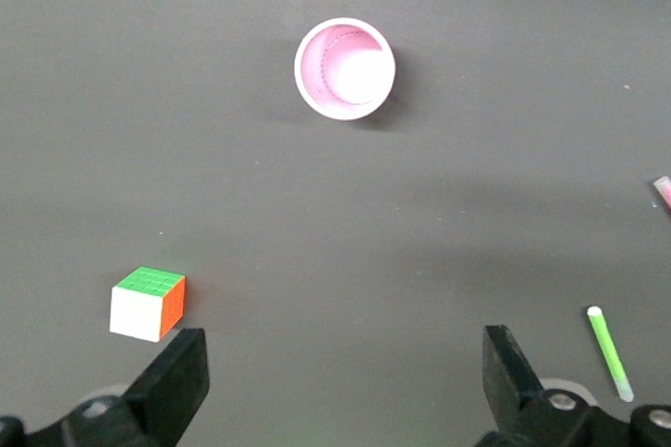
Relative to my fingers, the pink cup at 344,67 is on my left.
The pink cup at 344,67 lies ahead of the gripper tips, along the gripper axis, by 14 in.
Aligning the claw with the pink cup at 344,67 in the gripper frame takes 1 in left and 6 in up.
